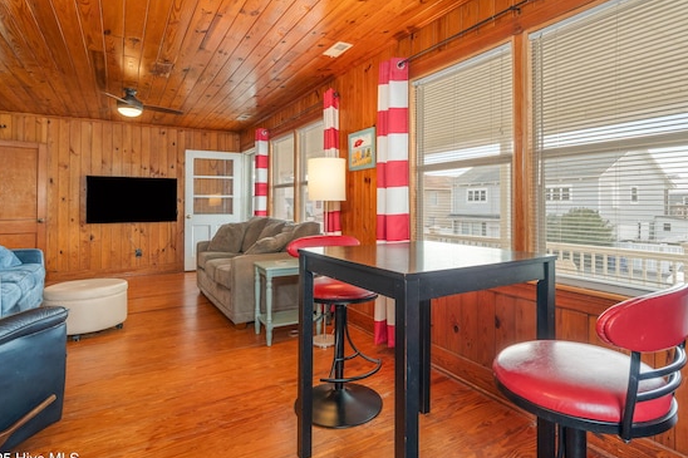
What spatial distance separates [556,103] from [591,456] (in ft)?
5.37

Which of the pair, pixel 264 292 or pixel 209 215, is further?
pixel 209 215

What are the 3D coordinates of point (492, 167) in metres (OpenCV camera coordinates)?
(0.89, -0.37, 2.29)

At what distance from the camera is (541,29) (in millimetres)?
1925

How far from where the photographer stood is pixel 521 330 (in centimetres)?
203

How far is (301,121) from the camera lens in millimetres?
4556

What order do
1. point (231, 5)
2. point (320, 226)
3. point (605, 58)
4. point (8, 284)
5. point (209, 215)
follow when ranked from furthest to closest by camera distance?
point (209, 215) → point (320, 226) → point (8, 284) → point (231, 5) → point (605, 58)

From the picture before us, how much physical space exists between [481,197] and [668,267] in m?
1.03

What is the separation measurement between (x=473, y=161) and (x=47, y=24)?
3080 mm

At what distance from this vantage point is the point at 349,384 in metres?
2.33

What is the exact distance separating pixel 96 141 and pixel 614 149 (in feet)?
21.8

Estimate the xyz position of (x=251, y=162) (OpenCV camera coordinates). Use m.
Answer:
(-1.60, -1.17, 6.93)

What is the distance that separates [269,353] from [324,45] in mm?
2399

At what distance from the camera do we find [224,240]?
4915 millimetres

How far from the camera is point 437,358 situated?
2.58 meters

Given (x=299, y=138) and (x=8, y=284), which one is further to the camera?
(x=299, y=138)

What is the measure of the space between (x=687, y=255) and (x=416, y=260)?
1099 mm

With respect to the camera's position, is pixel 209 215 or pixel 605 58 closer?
pixel 605 58

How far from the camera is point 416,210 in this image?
2894mm

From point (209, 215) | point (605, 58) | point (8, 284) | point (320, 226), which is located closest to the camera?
point (605, 58)

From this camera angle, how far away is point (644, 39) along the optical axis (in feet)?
5.13

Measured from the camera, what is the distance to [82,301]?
318 cm

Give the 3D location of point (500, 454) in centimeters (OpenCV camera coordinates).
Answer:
(67, 97, 168)
